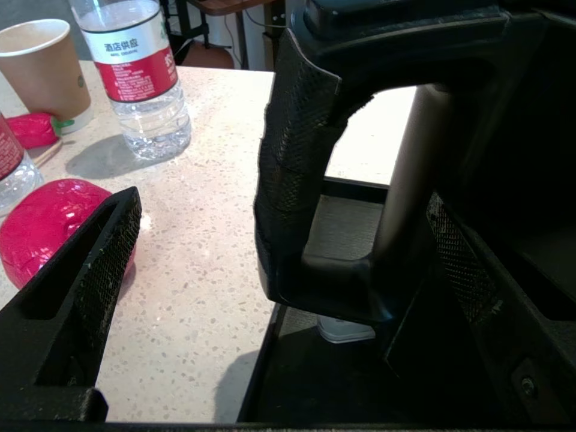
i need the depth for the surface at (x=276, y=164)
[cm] 11.9 cm
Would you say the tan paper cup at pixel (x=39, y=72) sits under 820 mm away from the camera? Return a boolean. True
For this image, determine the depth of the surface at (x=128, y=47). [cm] 28.1 cm
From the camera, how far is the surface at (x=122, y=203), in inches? 4.3 in
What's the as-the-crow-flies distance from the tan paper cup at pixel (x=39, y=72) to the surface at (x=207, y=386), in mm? 323 mm
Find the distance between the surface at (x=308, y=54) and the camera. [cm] 9.5 cm
